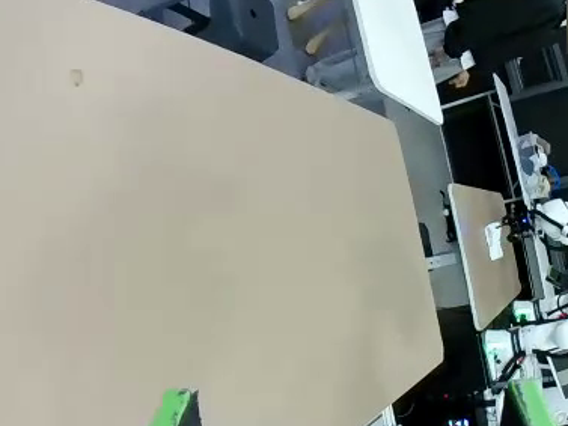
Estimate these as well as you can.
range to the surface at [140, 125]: 58.2 centimeters
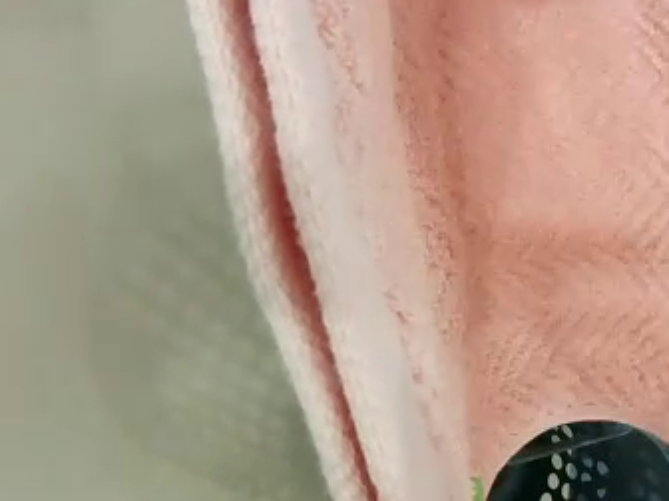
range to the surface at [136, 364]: 54.0 centimeters
